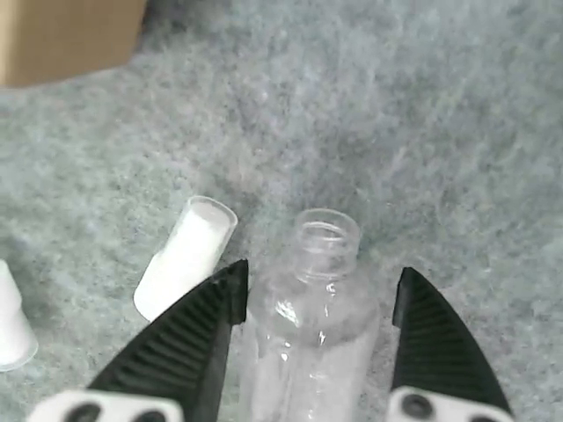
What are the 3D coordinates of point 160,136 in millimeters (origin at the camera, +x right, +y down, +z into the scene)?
(-42, -24, 129)

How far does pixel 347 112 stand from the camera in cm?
12.5

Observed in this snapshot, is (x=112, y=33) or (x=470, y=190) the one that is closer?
(x=112, y=33)

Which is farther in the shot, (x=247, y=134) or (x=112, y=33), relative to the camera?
(x=247, y=134)

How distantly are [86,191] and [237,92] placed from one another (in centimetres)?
6.3

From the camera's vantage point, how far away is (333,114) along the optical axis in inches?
4.95

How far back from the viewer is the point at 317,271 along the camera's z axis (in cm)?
12.5

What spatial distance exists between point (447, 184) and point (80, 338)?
6.01 inches

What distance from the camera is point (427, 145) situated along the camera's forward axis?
129 mm

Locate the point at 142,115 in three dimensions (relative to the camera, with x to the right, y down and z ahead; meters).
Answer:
(-0.047, -0.031, 0.127)

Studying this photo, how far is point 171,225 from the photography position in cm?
14.0

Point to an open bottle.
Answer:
(321, 291)

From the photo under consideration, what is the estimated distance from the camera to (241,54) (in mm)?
120

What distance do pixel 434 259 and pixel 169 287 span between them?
0.305ft

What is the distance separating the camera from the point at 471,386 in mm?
81

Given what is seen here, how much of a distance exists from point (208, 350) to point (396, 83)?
0.305 feet

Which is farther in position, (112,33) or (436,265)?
(436,265)

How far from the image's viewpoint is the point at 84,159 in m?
0.13
